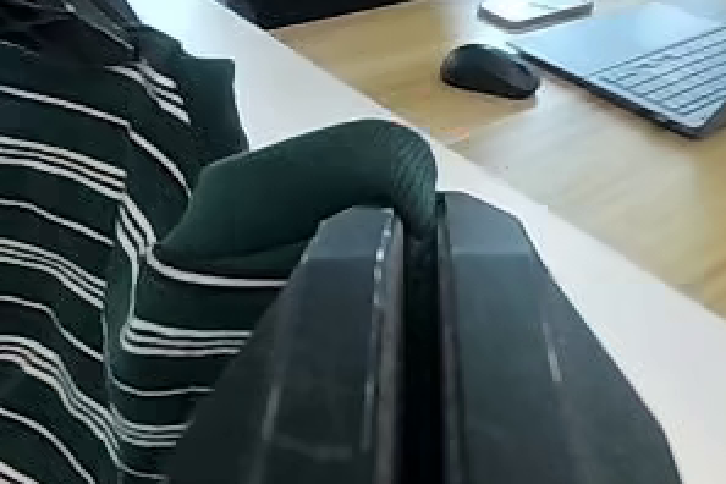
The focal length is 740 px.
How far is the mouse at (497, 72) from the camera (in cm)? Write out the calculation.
Physical size ≈ 9.6 cm
Opposite edges: (445, 61), (538, 81)
Size in pixels = √((538 − 445)² + (81 − 61)²) = 95 px
Distance from the camera = focal length × physical size ÷ size in pixels = 740 × 9.6 ÷ 95 = 74.8 cm
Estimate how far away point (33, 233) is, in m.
0.227
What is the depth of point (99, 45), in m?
0.213
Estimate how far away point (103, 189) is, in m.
0.218
